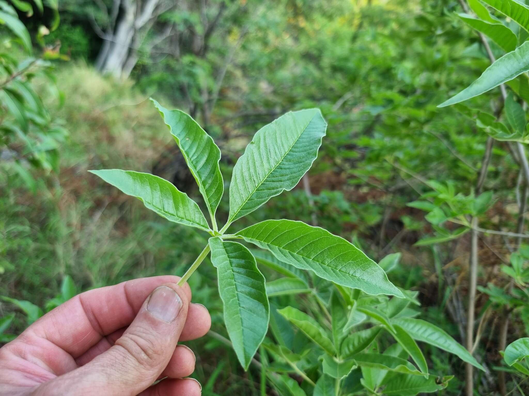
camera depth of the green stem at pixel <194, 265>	8.0 inches.
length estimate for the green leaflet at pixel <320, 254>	3.0 inches.
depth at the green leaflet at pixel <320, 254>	7.4 inches.
